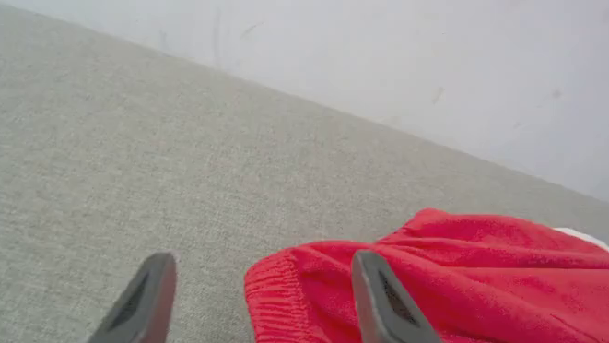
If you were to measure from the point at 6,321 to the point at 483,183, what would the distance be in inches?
12.43

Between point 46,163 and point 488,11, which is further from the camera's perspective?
point 488,11

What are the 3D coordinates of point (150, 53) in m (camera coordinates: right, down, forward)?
(-0.121, -0.092, 0.364)

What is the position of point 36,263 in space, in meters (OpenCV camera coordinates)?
(-0.105, 0.035, 0.168)

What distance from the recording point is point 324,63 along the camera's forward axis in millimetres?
540

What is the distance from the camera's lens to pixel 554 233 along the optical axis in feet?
0.780

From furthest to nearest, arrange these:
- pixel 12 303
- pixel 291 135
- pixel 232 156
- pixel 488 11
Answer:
pixel 488 11, pixel 291 135, pixel 232 156, pixel 12 303

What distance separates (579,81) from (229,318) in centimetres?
51.8

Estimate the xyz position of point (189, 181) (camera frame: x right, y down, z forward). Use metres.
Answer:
(-0.060, 0.005, 0.234)

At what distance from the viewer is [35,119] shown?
24.1cm

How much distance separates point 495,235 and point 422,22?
0.343 metres

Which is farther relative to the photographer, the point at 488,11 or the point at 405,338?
the point at 488,11

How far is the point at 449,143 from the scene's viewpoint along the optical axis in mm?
584

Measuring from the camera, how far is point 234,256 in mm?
200

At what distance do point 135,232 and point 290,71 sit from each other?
1.265ft

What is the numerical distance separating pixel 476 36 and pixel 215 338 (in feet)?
1.515

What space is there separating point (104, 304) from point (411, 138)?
0.928ft

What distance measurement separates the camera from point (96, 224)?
0.630 feet

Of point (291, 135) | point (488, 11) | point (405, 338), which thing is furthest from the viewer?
point (488, 11)

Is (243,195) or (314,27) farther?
(314,27)

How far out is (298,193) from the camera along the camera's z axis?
25.5cm

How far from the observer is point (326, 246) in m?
0.167

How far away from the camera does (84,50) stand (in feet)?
1.080
